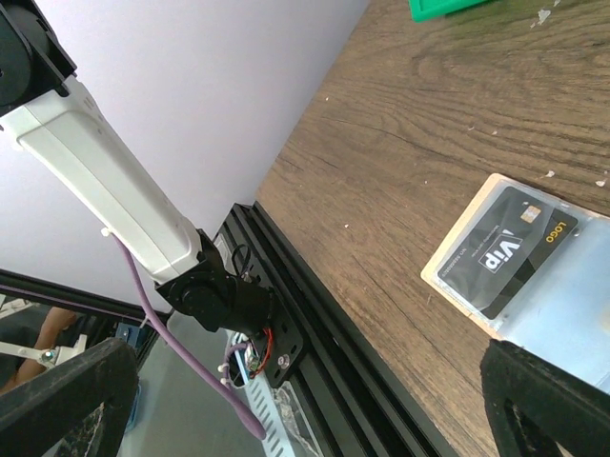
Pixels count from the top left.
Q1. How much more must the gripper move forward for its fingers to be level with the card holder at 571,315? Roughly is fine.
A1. About 4 in

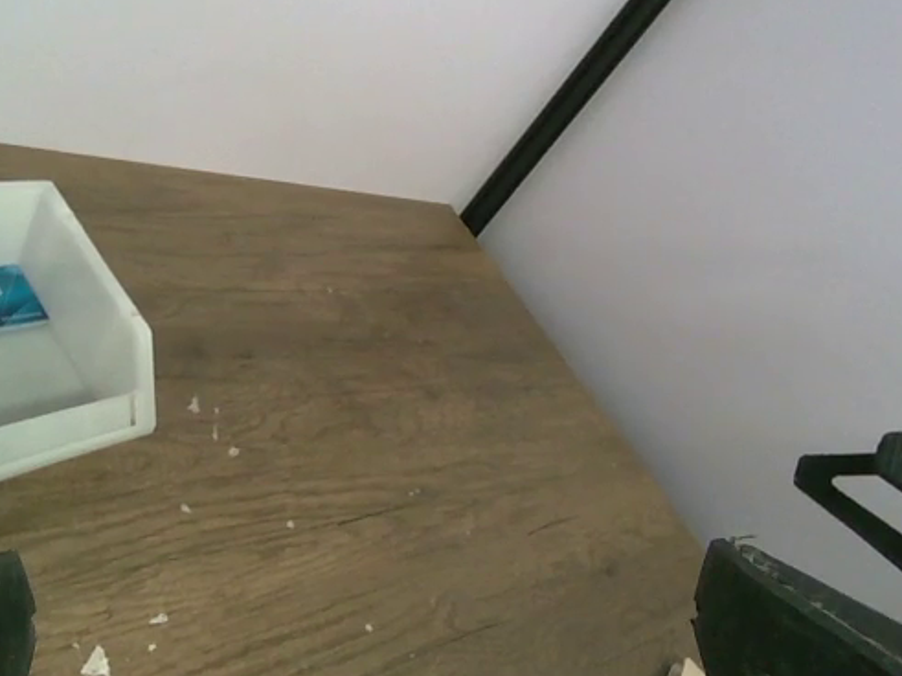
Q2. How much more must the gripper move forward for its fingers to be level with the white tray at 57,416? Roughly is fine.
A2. About 11 in

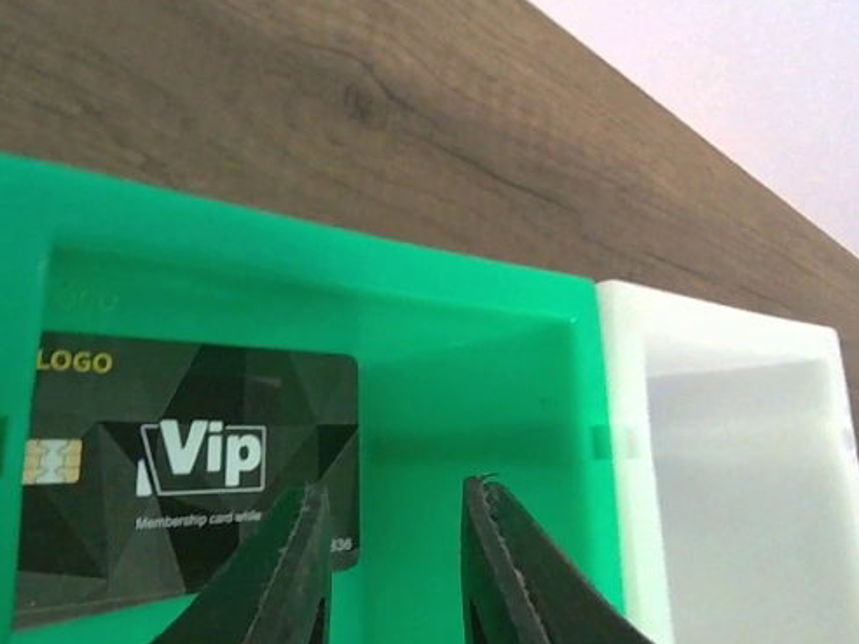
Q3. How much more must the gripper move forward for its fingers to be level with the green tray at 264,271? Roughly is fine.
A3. About 1 in

